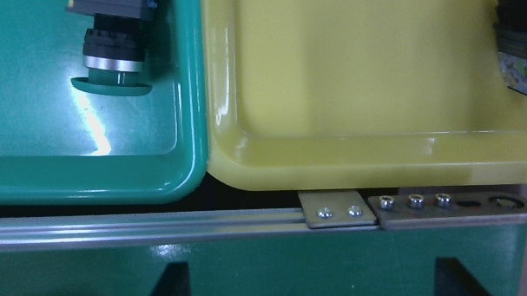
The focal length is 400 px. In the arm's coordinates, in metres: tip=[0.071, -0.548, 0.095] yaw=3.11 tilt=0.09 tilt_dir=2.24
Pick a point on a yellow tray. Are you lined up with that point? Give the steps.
Yellow tray: at (353, 75)
Going straight down, the gripper lands at: (300, 232)
Offset right in the image ≈ 0.038 m
Offset up in the image ≈ 0.069 m
Image right, in the arm's axes = (cos(yaw), sin(yaw)) = (cos(3.11), sin(3.11)) = (-1.000, 0.032)
Image up, in the arm's axes = (-sin(yaw), cos(yaw)) = (-0.032, -1.000)
Move = offset right × image right + offset up × image up = 0.038 × (-1.000, 0.032) + 0.069 × (-0.032, -1.000) = (-0.040, -0.068) m
New position = tip + move = (0.071, -0.548) + (-0.040, -0.068) = (0.031, -0.616) m
Distance to move = √((-0.040)² + (-0.068)²) = 0.079 m
Lined up (within 0.02 m)? 0.079 ≥ 0.02, so no
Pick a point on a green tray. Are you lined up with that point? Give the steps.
Green tray: at (75, 147)
Going straight down, the gripper lands at: (300, 232)
Offset right in the image ≈ -0.125 m
Offset up in the image ≈ 0.032 m
Image right, in the arm's axes = (cos(yaw), sin(yaw)) = (cos(3.11), sin(3.11)) = (-1.000, 0.032)
Image up, in the arm's axes = (-sin(yaw), cos(yaw)) = (-0.032, -1.000)
Move = offset right × image right + offset up × image up = -0.125 × (-1.000, 0.032) + 0.032 × (-0.032, -1.000) = (0.124, -0.036) m
New position = tip + move = (0.071, -0.548) + (0.124, -0.036) = (0.195, -0.584) m
Distance to move = √(0.124² + (-0.036)²) = 0.129 m
Lined up (within 0.02 m)? 0.129 ≥ 0.02, so no
